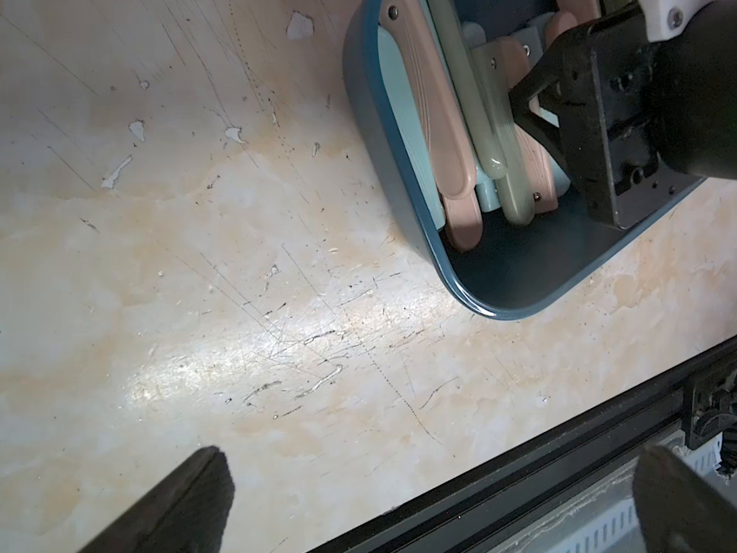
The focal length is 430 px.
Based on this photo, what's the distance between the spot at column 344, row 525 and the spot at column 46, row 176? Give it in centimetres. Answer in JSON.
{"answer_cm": 22.0}
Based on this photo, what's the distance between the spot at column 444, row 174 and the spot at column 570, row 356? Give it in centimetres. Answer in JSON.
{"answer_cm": 18.6}
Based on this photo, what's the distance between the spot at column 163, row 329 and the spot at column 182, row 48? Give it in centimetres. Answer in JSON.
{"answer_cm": 11.2}
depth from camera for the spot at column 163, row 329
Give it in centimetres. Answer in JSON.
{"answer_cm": 20.5}
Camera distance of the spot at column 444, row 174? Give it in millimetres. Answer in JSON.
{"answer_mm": 207}
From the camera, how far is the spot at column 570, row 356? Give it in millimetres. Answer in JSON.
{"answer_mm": 312}
